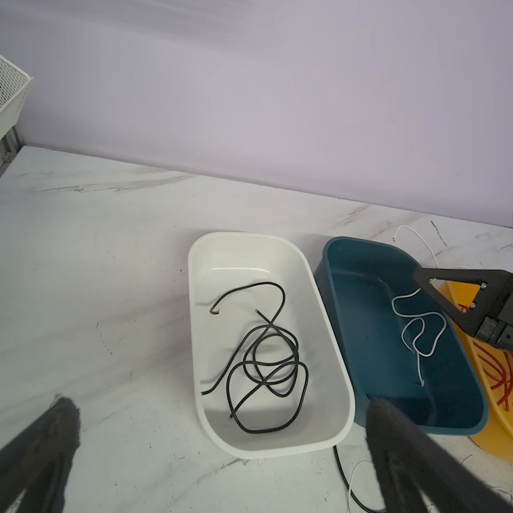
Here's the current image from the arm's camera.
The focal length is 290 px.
**Question:** Left or right: which way must the jaws travel to line up with the teal tray located at (387, 359)?
**Answer:** That's right.

**Question:** Along the approach direction, how far is the teal tray located at (387, 359) past the fingertips? Roughly is fine.
**Answer:** About 231 mm, forward only.

